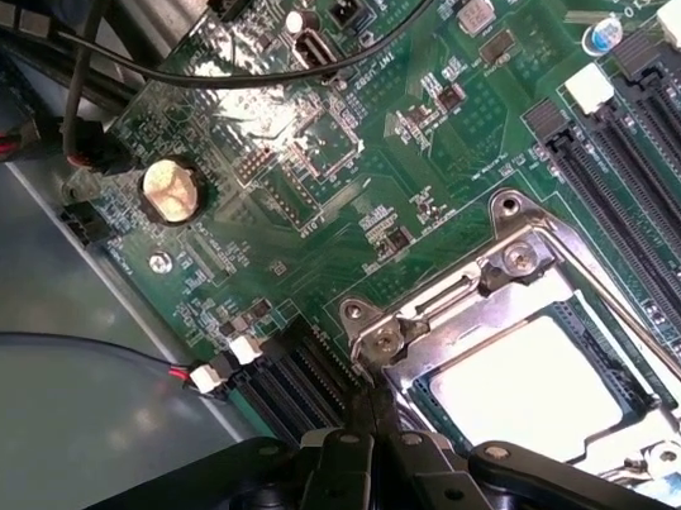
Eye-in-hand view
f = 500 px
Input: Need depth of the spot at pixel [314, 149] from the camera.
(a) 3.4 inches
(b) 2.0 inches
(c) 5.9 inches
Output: (c)
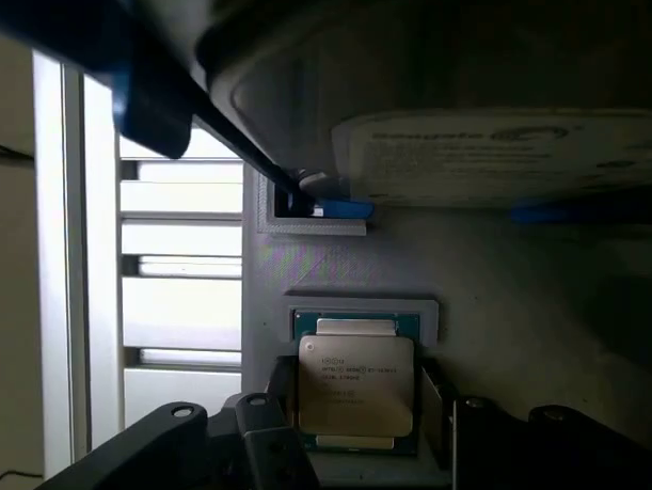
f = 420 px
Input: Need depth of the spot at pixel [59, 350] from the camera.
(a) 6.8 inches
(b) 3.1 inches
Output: (a)
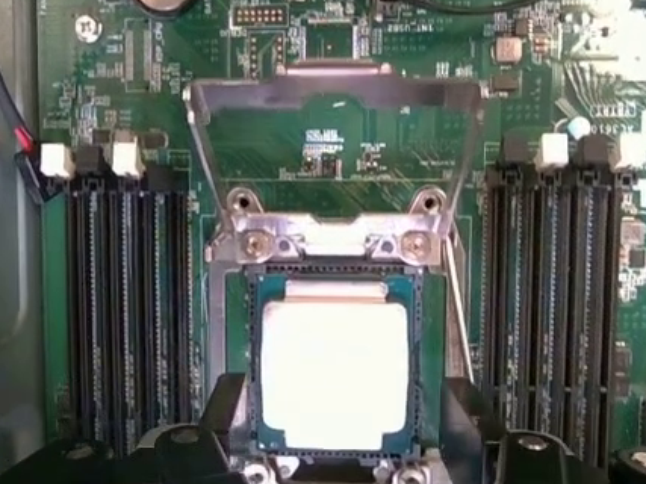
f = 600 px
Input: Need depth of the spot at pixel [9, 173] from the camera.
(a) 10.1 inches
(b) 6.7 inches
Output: (b)
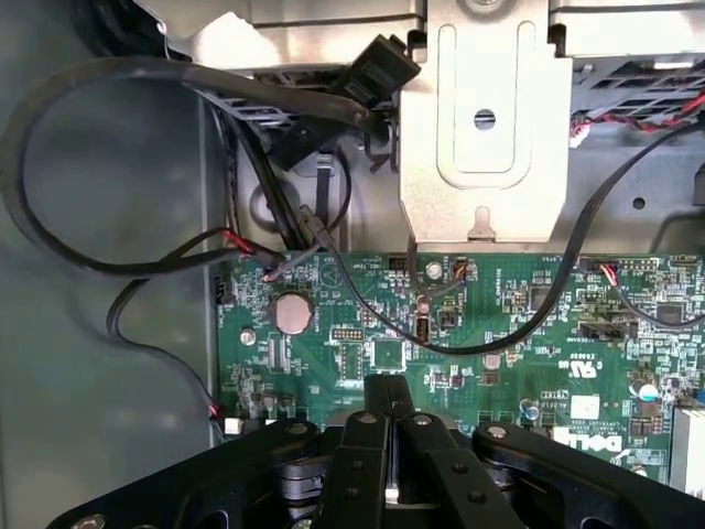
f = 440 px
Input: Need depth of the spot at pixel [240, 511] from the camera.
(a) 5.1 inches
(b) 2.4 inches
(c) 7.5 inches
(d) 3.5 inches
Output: (d)
